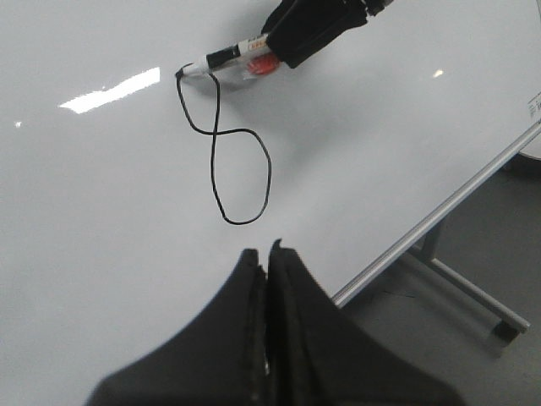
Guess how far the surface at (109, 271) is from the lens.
About 33.1cm.
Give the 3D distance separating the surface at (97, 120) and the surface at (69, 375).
About 19.7cm.
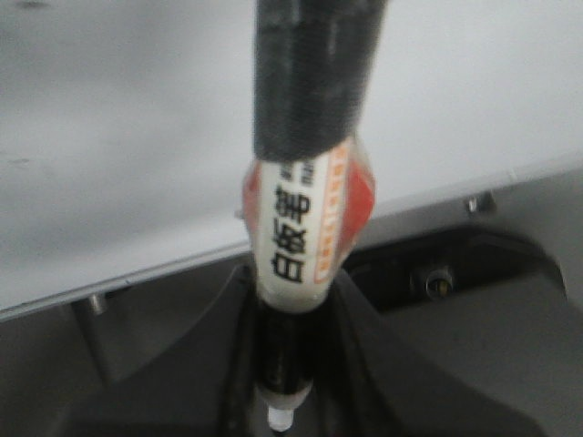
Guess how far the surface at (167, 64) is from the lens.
About 15.8cm.
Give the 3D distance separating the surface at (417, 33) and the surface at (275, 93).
About 12.4cm.
